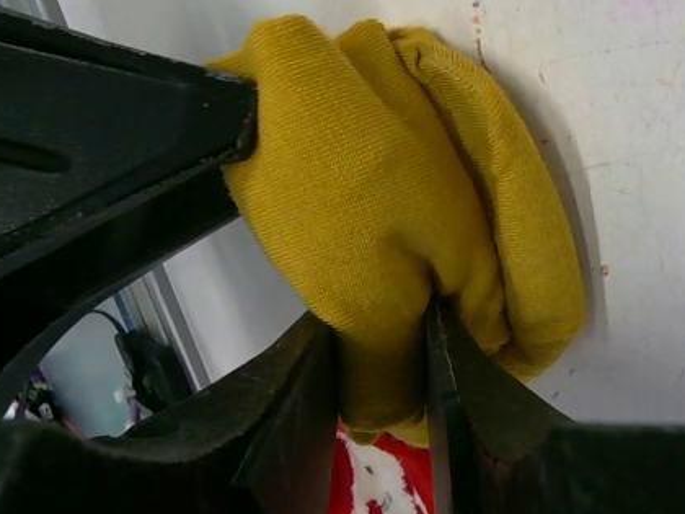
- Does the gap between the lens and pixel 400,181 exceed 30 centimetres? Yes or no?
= No.
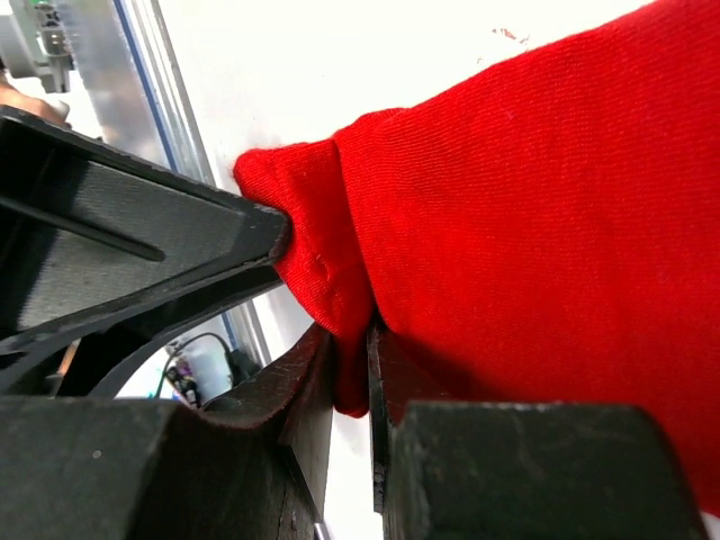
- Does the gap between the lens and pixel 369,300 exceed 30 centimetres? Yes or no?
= No.
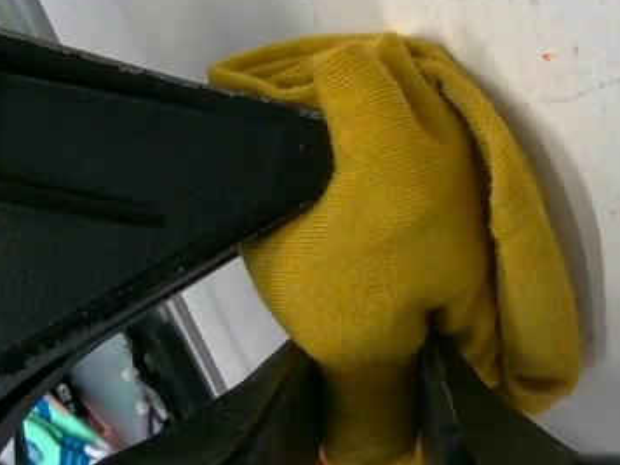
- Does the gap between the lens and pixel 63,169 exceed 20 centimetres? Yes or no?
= No.
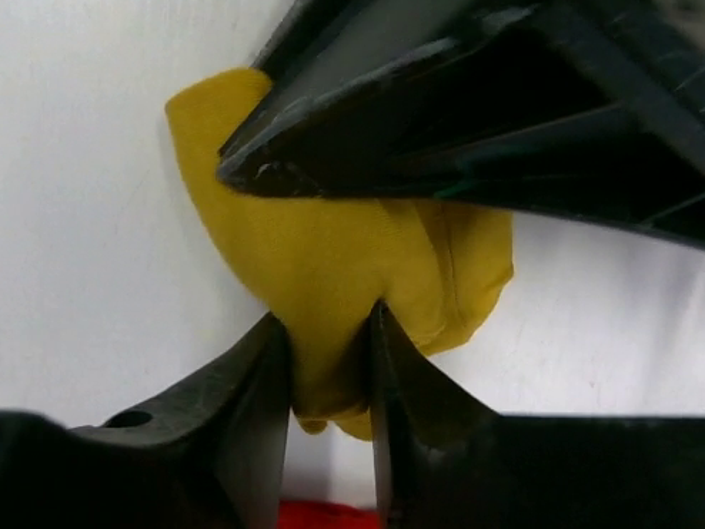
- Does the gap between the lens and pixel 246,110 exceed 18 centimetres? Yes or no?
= No.
